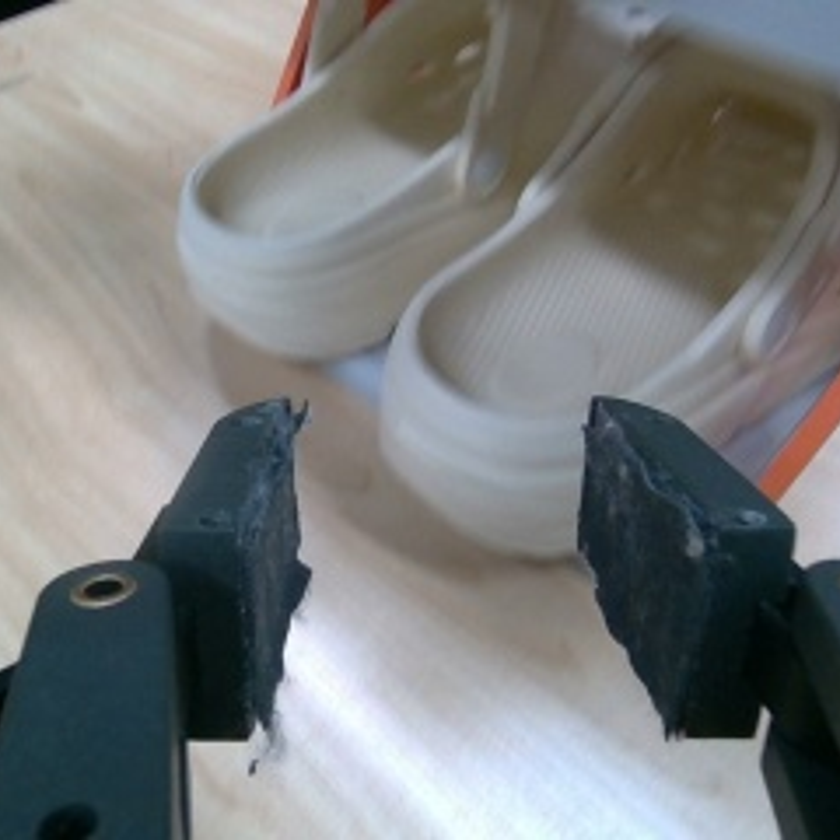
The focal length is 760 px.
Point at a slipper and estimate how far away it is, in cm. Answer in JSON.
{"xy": [712, 239], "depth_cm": 23.6}
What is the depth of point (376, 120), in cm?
29.4
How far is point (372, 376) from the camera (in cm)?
27.7
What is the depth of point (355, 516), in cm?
25.3
